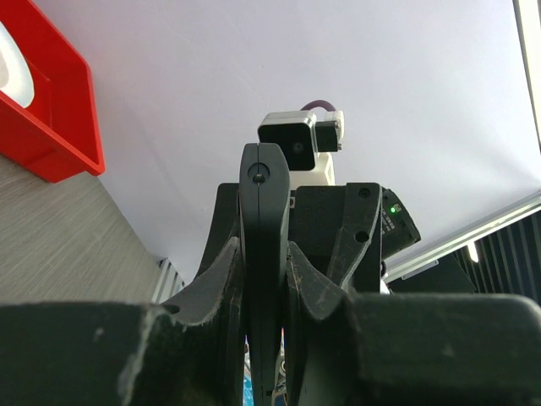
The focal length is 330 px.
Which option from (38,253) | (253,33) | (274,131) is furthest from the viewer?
(253,33)

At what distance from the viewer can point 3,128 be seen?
1.254 ft

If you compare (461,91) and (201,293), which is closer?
(201,293)

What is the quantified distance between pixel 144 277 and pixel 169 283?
0.097 meters

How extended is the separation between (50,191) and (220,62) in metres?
0.384

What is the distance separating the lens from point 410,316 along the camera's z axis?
0.033 m

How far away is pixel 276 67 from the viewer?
26.24 inches

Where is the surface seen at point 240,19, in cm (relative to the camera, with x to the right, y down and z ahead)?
(-5.9, -35.4, 62.8)

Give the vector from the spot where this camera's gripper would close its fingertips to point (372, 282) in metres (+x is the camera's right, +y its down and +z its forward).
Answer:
(0.067, 0.030, 0.059)

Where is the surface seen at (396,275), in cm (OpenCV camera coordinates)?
(32.3, 18.1, 85.0)

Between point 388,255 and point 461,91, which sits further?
point 461,91

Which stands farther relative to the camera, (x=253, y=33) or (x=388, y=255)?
(x=253, y=33)

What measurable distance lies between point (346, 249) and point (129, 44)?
0.625m

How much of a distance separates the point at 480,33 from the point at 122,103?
750 mm

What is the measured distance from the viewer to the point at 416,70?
0.697 m

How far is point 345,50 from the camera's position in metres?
0.668

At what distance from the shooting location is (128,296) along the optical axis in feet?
1.801

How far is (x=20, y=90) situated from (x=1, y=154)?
9.8 cm

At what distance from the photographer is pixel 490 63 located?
708 mm

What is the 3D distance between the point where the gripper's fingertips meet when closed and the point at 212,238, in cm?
8.2

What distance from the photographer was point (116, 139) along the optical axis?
0.677 metres

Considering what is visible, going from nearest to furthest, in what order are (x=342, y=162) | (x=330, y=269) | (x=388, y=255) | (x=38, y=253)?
(x=330, y=269) → (x=388, y=255) → (x=38, y=253) → (x=342, y=162)

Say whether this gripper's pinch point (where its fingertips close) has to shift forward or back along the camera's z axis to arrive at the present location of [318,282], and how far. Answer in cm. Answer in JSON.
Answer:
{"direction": "back", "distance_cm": 5.8}

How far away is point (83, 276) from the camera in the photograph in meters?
0.464

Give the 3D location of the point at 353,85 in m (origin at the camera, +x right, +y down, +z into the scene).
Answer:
(0.173, -0.250, 0.695)

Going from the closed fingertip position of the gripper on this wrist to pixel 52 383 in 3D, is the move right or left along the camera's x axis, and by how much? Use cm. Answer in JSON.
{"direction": "left", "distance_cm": 1.6}

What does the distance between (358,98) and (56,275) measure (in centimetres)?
62.8
